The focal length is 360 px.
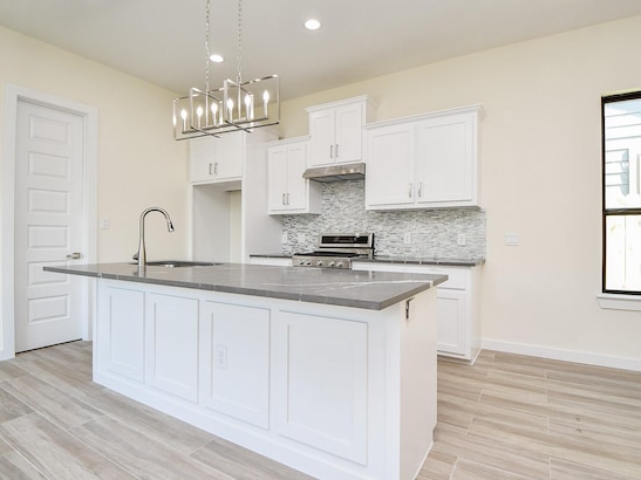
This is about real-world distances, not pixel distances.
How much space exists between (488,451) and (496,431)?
0.23m

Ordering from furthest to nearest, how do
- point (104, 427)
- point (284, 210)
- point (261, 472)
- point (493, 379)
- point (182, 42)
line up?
point (284, 210)
point (182, 42)
point (493, 379)
point (104, 427)
point (261, 472)

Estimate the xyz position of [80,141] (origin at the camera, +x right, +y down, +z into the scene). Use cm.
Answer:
(-254, -105, 381)

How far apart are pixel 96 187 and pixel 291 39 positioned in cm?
254

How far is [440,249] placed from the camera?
379 cm

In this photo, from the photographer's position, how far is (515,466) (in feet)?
5.67

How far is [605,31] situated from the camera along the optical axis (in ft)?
10.4

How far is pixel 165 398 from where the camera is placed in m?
2.21

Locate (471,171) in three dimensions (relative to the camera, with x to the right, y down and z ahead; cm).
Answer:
(139, -63, 336)

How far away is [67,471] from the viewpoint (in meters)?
1.65

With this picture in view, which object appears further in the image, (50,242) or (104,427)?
(50,242)

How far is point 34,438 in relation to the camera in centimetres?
192

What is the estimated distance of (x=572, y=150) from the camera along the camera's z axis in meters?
3.26

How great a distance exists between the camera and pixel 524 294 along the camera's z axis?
11.3 feet

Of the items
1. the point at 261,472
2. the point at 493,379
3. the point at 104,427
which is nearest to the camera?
the point at 261,472

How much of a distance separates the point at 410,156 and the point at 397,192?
1.22 feet

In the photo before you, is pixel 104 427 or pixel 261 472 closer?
pixel 261 472

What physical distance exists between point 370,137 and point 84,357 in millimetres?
3469

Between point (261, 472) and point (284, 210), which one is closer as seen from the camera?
point (261, 472)

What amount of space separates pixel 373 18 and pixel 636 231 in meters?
2.87

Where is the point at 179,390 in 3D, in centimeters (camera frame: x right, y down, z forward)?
(-84, 90, 214)

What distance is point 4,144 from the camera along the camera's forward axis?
125 inches

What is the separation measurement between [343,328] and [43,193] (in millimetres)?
3543
